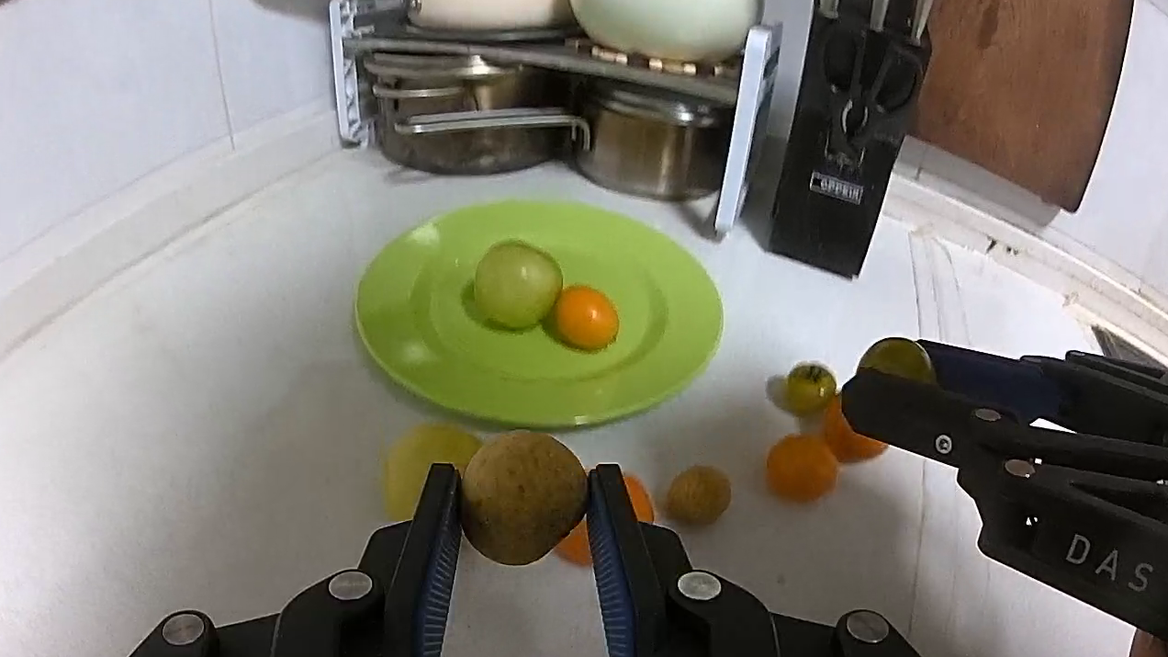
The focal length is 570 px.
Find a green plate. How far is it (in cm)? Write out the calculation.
Position in the image: (420, 323)
Edges: (355, 314), (721, 314)
Span in the image = 721 - 355 = 366 px
Real span: about 21.5 cm
Depth = focal length * real span / span in the image = 570 * 21.5 / 366 = 33.5 cm
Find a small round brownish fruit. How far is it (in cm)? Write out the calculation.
Position in the image: (522, 481)
Edges: (464, 498), (585, 498)
Span in the image = 585 - 464 = 121 px
Real span: about 2.5 cm
Depth = focal length * real span / span in the image = 570 * 2.5 / 121 = 11.8 cm
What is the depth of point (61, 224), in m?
0.332
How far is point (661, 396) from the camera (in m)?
0.272
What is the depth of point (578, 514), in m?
0.113
